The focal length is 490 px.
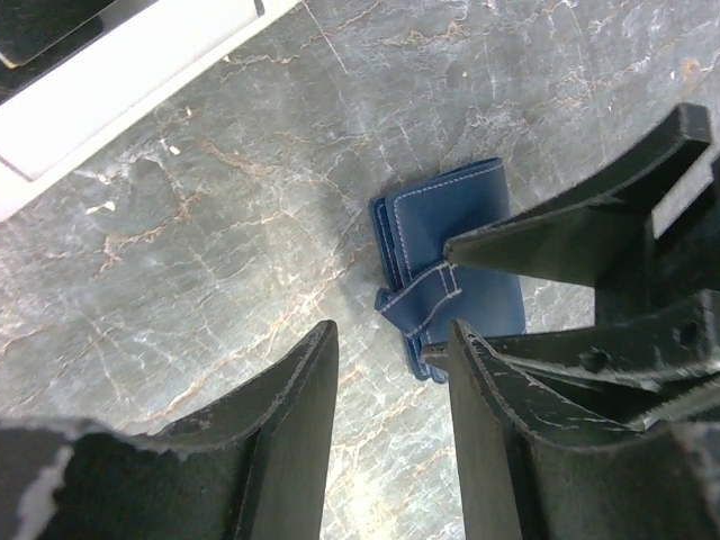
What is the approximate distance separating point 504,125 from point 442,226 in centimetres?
7.7

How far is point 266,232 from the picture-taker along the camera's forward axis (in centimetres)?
21.5

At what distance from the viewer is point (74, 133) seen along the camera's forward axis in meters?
0.146

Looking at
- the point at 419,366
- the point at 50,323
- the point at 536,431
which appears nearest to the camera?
the point at 536,431

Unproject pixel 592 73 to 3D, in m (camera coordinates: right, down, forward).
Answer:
(0.144, -0.122, 0.289)

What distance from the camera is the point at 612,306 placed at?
0.682 ft

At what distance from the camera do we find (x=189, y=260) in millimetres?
203

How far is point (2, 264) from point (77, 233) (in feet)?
0.080

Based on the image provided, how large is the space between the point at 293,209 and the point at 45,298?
0.098m

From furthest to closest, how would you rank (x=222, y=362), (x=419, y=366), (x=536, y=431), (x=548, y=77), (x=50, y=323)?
(x=548, y=77), (x=419, y=366), (x=222, y=362), (x=50, y=323), (x=536, y=431)

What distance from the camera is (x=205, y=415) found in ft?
0.277

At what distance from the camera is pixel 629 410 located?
0.531ft

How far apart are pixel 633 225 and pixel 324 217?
134 millimetres

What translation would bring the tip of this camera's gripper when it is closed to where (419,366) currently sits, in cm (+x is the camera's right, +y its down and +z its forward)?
(2.1, 3.1, 10.2)

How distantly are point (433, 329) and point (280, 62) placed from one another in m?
0.140

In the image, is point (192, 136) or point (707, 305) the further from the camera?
point (192, 136)

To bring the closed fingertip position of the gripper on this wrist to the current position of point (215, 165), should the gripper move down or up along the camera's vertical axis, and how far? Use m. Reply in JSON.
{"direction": "up", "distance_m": 0.061}

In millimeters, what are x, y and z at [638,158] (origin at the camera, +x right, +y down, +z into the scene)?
(106, -43, 176)

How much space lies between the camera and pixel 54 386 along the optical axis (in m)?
0.190

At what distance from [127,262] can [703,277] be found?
0.674ft

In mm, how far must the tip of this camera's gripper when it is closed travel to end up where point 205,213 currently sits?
99

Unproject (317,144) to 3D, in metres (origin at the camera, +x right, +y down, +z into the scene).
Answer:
(-0.018, -0.056, 0.218)

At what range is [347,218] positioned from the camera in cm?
23.2

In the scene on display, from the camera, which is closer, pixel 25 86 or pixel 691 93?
pixel 25 86

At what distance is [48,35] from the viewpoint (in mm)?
156

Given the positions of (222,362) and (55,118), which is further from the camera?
(222,362)

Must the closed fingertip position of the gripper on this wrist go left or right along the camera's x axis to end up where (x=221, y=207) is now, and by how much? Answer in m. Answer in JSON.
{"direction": "left", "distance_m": 0.067}
